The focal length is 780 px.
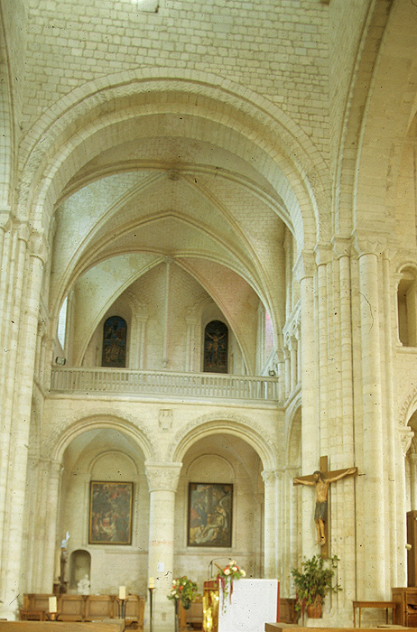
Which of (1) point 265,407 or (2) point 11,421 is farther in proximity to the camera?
(1) point 265,407

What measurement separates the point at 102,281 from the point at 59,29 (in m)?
11.1

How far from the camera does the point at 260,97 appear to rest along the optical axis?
15.6 metres

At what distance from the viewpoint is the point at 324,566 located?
13305 mm

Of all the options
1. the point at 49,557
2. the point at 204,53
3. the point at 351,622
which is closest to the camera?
the point at 351,622

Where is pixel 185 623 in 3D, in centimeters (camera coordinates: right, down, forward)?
(-55, 733, 1870)

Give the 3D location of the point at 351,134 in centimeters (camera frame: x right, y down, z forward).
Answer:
(271, -343, 1484)

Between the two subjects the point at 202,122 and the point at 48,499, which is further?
the point at 48,499

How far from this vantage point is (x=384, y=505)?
13.1m

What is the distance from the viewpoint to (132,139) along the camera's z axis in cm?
1673

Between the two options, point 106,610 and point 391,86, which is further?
point 106,610

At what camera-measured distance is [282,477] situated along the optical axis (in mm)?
19984

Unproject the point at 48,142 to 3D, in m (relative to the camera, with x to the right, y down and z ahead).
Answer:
(-3.04, -3.30, 14.88)

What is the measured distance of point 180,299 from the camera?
87.8 feet

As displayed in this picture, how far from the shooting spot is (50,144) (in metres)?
14.9

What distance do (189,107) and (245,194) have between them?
504 cm

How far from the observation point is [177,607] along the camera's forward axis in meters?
15.5

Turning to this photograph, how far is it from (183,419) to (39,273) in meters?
6.95

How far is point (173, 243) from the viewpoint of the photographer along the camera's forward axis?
24.2 meters

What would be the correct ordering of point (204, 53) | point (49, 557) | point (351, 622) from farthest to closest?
point (49, 557), point (204, 53), point (351, 622)

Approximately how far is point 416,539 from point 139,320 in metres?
13.9

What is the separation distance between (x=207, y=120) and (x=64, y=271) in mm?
6545

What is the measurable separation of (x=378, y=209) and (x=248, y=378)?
759 centimetres
